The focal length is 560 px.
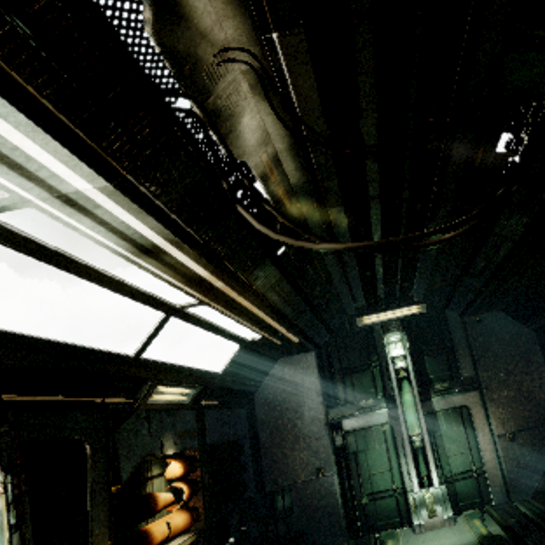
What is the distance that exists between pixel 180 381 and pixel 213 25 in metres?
6.61

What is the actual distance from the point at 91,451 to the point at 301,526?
781 cm

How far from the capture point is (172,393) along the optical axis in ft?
29.6

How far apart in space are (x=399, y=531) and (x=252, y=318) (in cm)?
686

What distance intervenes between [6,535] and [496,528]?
29.5ft

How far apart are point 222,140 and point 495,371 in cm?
1165

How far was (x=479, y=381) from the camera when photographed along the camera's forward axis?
12.9 metres

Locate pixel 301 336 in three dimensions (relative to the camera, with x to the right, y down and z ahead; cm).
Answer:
(67, 117, 1126)

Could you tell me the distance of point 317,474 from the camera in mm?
13294

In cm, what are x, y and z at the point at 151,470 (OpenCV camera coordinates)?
(-155, 267, 882)

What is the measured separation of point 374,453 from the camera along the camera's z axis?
13138 millimetres

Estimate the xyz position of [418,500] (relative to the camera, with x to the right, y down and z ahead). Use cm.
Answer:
(314, 464, 1204)

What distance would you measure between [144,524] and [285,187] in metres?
5.18

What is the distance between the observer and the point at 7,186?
352 cm

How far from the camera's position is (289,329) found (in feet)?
33.5

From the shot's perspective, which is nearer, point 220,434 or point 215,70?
point 215,70

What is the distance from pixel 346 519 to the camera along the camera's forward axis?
13.0 m

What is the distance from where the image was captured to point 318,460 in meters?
13.3

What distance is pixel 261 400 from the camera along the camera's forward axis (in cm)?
1390
